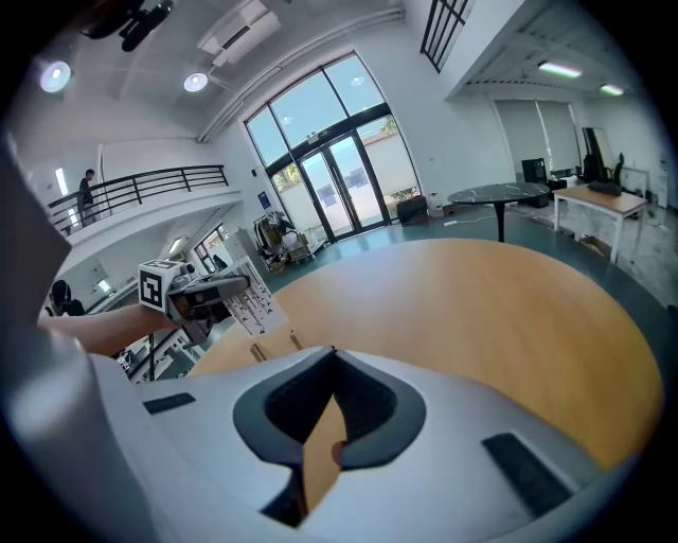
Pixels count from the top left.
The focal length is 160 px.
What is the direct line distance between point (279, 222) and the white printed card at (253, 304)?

approx. 4.01 m

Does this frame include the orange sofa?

no

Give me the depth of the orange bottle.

not in frame

